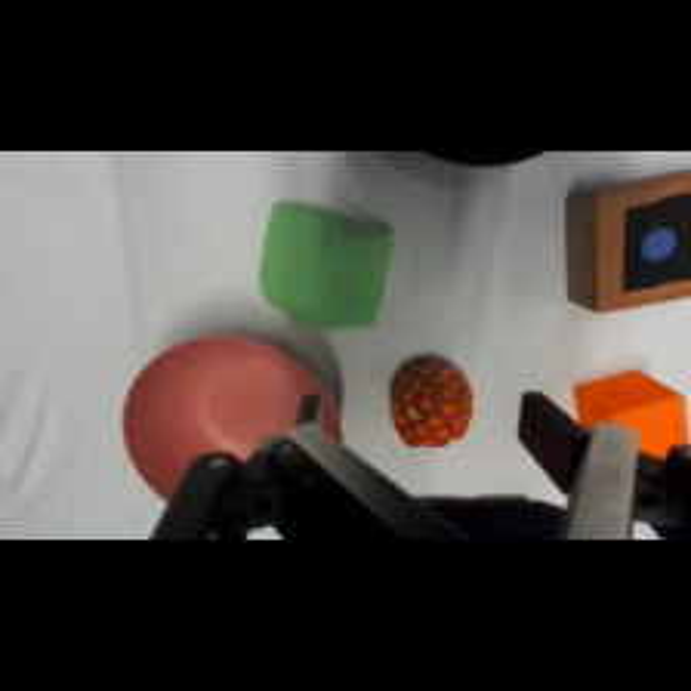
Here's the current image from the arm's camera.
Teleop here, how wide is the red ball so I can set the jaws?
Answer:
approx. 6.3 centimetres
Which one is closer to the lens, the pinkish-red bowl or the orange block, in this image?
Answer:
the orange block
how far apart the pinkish-red bowl at x=220, y=414 and the green cube at x=322, y=263
Answer:
approx. 18.5 centimetres
how far away is the green cube from the camera in this shot
Answer:
approx. 26.9 centimetres
